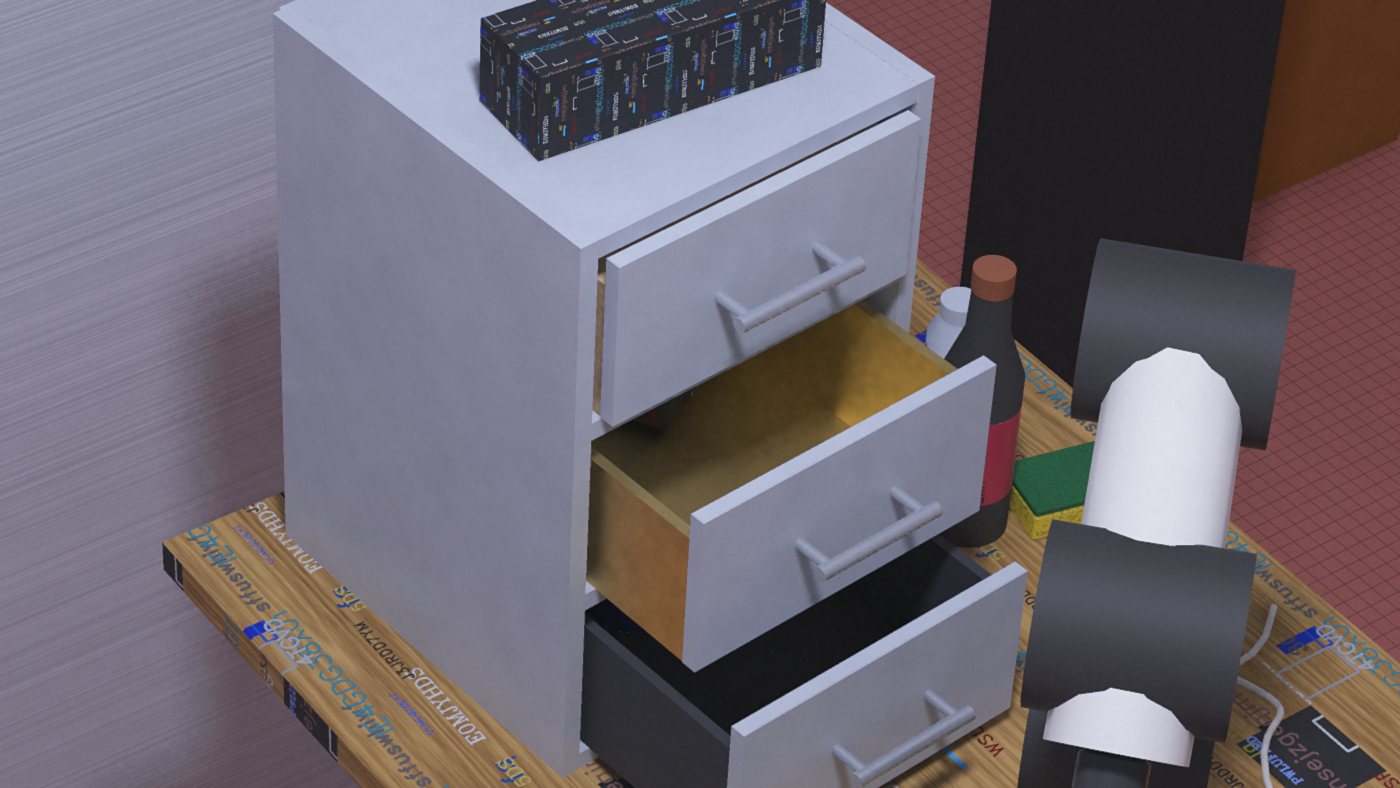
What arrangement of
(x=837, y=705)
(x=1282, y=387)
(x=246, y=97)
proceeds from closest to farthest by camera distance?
(x=837, y=705) → (x=246, y=97) → (x=1282, y=387)

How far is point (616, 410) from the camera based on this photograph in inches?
100.88

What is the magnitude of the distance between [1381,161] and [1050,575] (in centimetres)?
270.7

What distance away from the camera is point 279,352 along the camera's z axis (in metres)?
3.344

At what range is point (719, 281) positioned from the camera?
2.564m

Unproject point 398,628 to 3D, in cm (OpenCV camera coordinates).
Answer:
(-20.9, 16.2, 285.6)

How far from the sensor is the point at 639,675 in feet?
8.765

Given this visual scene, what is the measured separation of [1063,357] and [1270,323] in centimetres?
188.4

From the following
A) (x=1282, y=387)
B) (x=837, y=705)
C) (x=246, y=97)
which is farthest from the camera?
(x=1282, y=387)

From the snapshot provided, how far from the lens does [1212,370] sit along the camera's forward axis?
238.9 cm

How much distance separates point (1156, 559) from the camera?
229.9 centimetres

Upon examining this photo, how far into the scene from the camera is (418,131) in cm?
256.4

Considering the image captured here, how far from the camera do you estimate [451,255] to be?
8.510 feet

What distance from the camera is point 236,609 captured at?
2.871 metres

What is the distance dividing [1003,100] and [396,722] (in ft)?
5.188

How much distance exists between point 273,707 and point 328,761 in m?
0.111

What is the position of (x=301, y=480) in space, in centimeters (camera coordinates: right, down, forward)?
(-27.8, 6.0, 288.0)

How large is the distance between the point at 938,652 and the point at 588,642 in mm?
229

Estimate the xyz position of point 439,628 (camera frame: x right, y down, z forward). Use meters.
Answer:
(-0.177, 0.160, 2.809)

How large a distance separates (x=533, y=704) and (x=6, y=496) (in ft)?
2.206

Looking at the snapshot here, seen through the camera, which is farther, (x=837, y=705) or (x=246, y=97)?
(x=246, y=97)

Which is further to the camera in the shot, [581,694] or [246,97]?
[246,97]

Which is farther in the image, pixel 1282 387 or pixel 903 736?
pixel 1282 387
